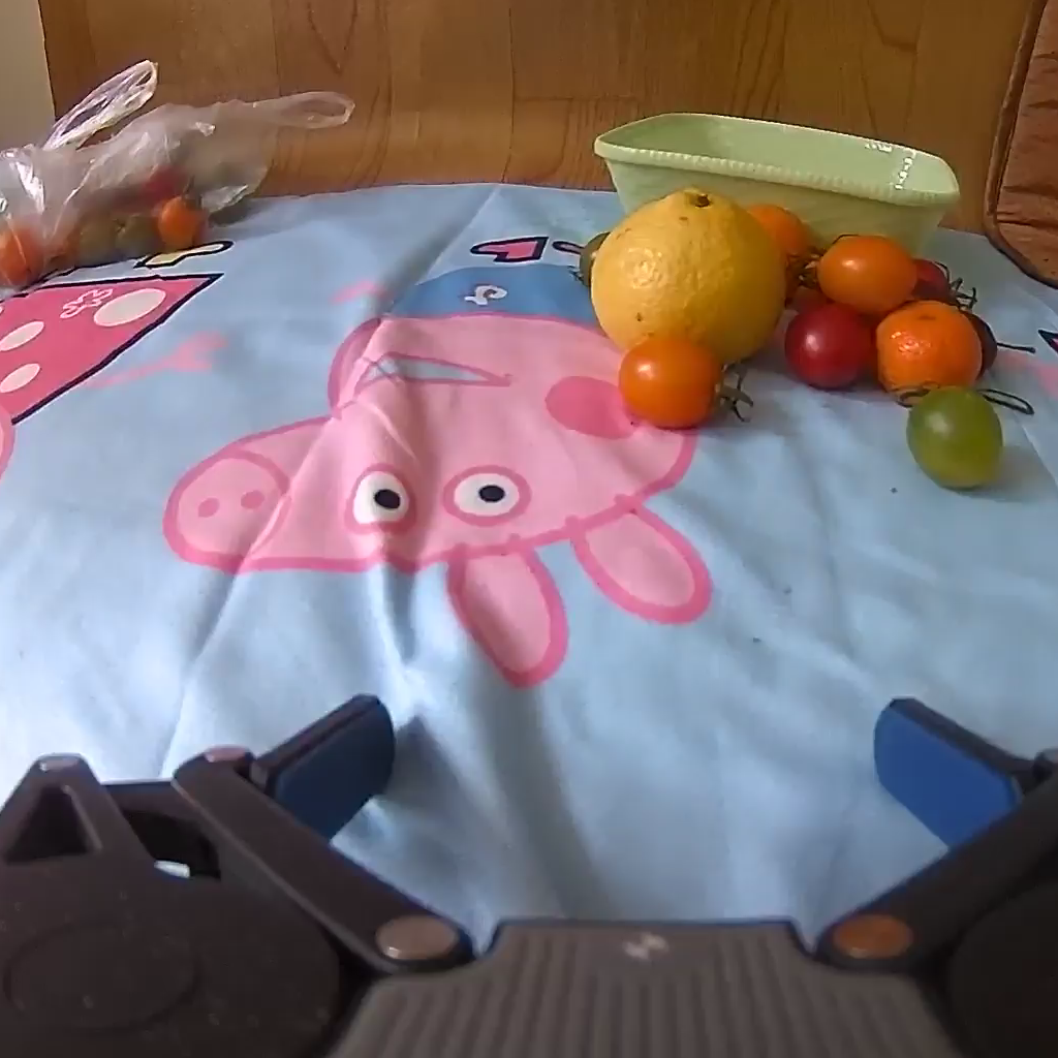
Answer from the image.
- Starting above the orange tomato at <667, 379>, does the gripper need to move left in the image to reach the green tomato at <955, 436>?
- No.
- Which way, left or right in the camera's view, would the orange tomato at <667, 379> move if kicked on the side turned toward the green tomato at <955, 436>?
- Left.
